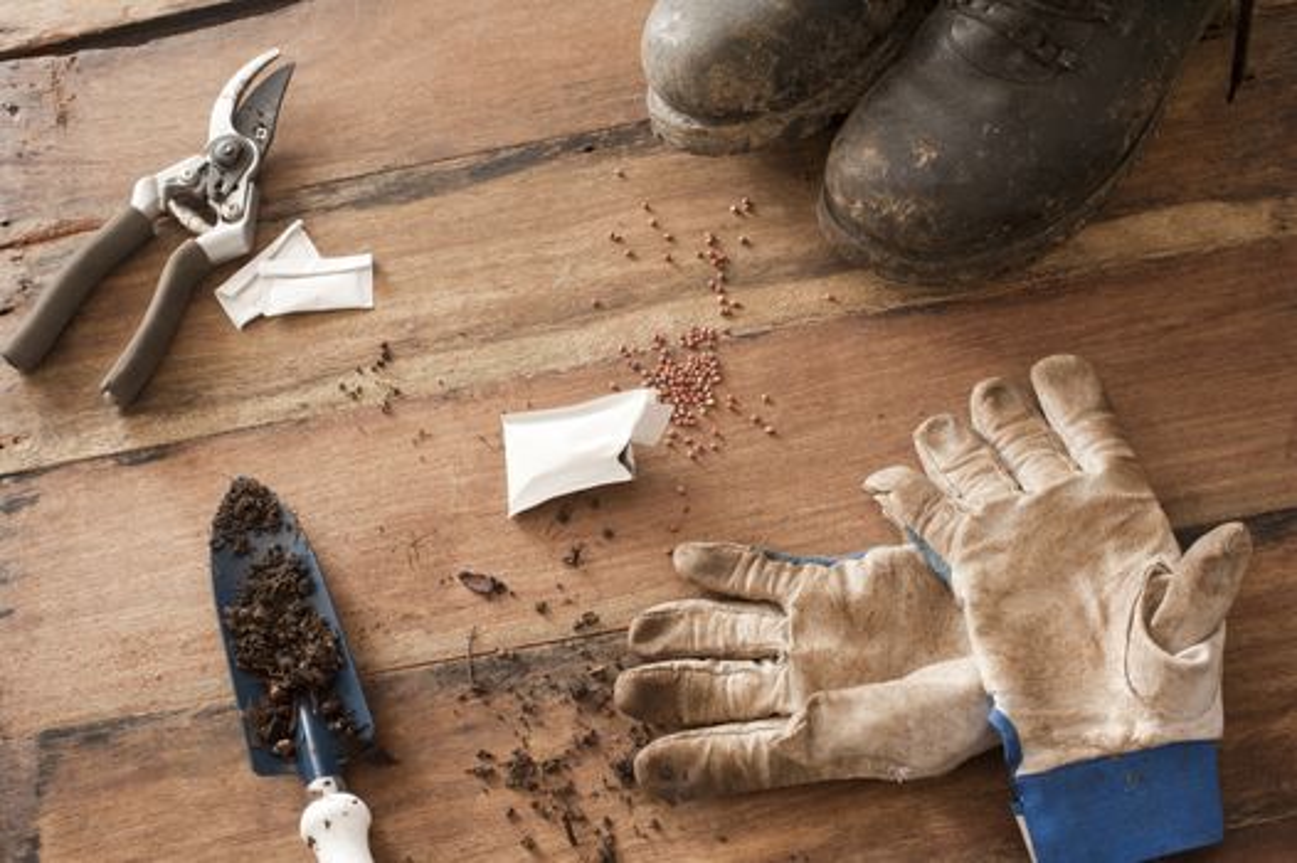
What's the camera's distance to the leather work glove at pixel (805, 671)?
105.6 centimeters
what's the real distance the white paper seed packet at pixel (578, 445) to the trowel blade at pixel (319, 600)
15.4 centimeters
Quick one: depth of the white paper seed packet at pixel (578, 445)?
113.7 centimeters
